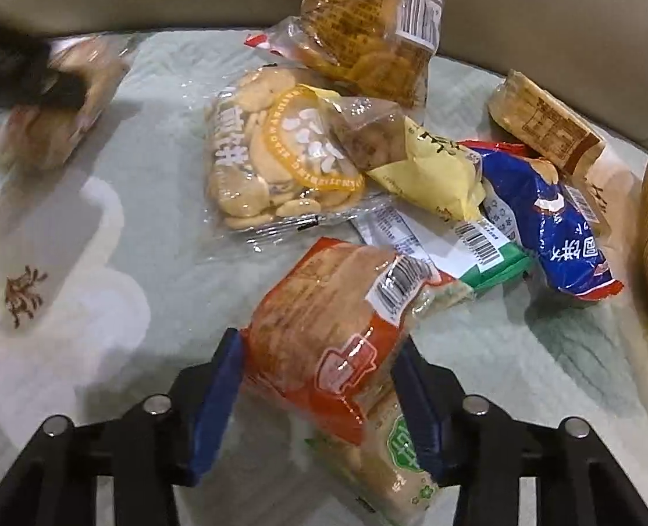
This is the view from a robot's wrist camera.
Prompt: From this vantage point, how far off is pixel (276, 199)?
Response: Pixel (276, 199) sits about 13.7 centimeters away.

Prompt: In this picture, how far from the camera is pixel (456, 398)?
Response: It's roughly 8.0 centimeters from the lens.

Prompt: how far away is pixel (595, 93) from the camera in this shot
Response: I'd say 23.4 centimeters.

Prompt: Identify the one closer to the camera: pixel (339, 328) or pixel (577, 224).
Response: Pixel (339, 328), I think.

